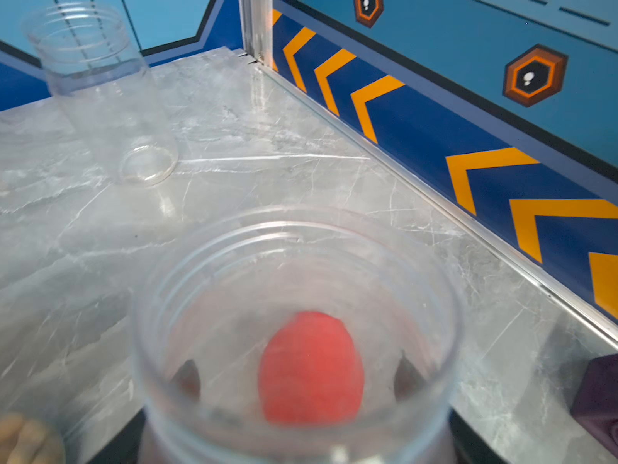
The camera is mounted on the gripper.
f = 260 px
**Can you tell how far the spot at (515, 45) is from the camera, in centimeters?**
Estimated at 24.0 centimeters.

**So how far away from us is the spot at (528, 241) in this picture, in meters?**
It's about 0.316 meters away.

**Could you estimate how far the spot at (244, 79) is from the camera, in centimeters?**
I'd estimate 38.9 centimeters.

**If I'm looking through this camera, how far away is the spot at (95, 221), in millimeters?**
Depth: 234 millimeters.

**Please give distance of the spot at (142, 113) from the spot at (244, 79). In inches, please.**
I'd say 8.4 inches.

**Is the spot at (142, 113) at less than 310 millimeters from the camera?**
Yes

